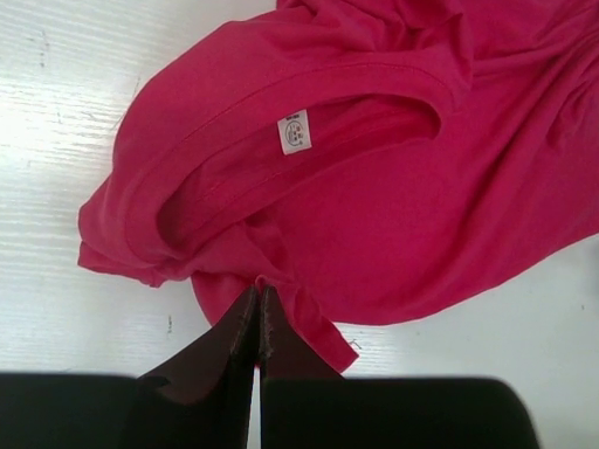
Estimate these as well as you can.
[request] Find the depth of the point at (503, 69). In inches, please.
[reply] Maybe 13.7 inches.
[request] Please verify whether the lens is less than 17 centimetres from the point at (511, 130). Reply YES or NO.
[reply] NO.
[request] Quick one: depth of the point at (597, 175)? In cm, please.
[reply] Looks like 40.4 centimetres.
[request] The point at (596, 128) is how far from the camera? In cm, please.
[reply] Depth: 39.0 centimetres.
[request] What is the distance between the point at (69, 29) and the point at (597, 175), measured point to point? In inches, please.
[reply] About 16.5 inches.
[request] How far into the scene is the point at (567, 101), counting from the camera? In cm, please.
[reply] About 36.0 centimetres.
